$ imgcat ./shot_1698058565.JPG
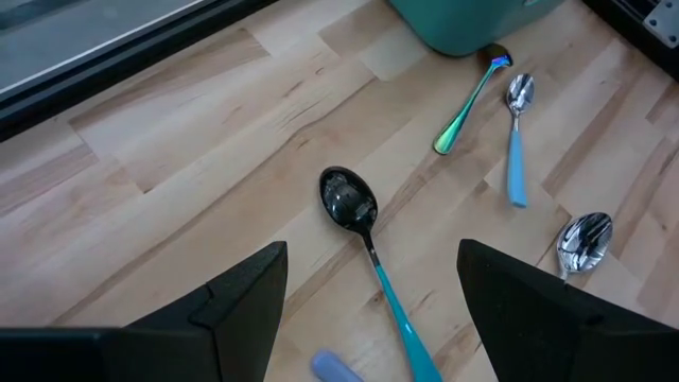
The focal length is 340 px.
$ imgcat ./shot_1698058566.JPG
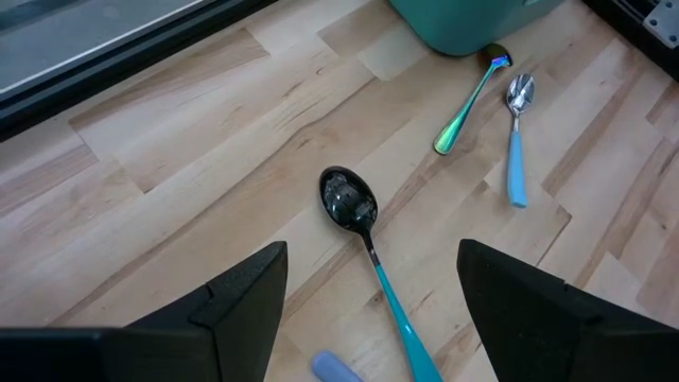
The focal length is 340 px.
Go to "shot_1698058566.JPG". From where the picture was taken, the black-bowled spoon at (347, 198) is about 27.6 centimetres away.
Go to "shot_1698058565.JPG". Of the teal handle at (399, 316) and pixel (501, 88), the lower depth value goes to the teal handle at (399, 316).
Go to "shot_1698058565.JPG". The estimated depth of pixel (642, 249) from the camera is 33.3 centimetres.
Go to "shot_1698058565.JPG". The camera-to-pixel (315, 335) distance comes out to 25.0 centimetres.
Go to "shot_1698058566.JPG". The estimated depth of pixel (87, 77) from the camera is 26.7 centimetres.
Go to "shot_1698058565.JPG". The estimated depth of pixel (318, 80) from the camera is 32.6 centimetres.
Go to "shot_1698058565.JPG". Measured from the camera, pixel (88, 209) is 24.9 centimetres away.
